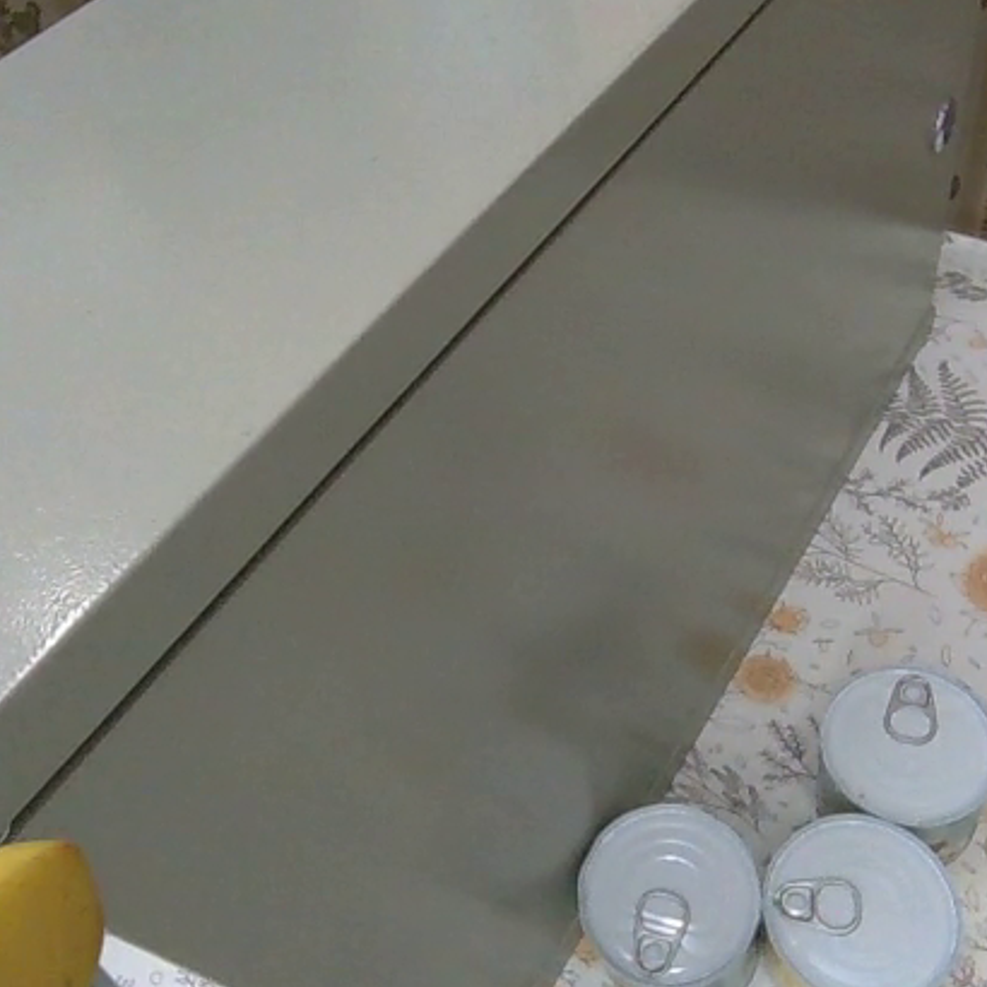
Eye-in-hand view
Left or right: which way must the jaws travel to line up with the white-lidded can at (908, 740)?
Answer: Right
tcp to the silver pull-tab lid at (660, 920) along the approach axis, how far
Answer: 20.5 cm
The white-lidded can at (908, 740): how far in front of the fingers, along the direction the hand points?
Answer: 25.6 cm
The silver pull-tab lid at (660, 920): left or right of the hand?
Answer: Right
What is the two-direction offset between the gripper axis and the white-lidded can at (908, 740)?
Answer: Right by 15.4 cm, down by 18.4 cm
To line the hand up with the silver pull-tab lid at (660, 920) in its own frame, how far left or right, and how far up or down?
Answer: Right by 4.4 cm, down by 23.3 cm
